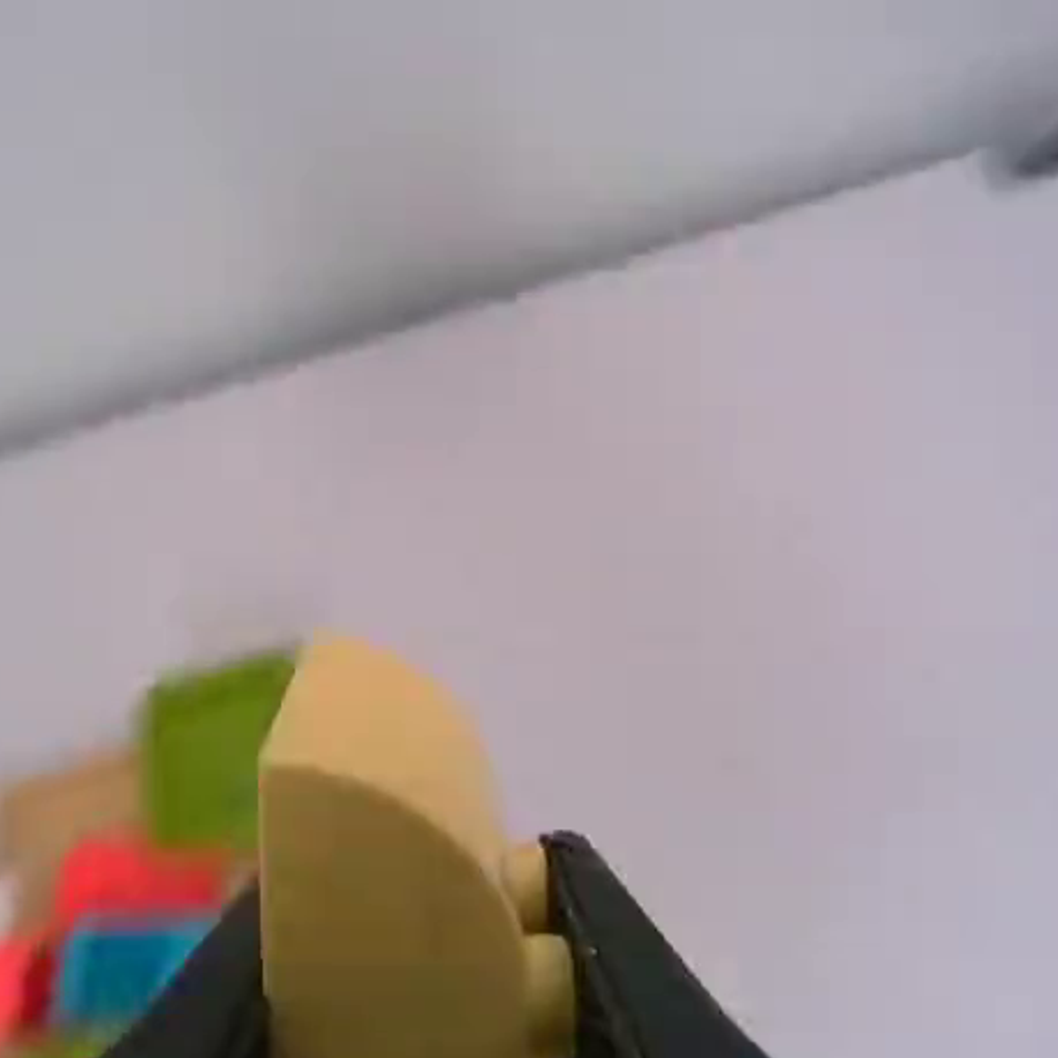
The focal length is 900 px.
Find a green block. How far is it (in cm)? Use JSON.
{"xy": [210, 757], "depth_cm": 33.2}
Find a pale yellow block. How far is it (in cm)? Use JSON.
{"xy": [395, 925], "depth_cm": 6.9}
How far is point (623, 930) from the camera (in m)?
0.071
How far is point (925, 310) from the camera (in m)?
0.403
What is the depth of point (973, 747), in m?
0.311
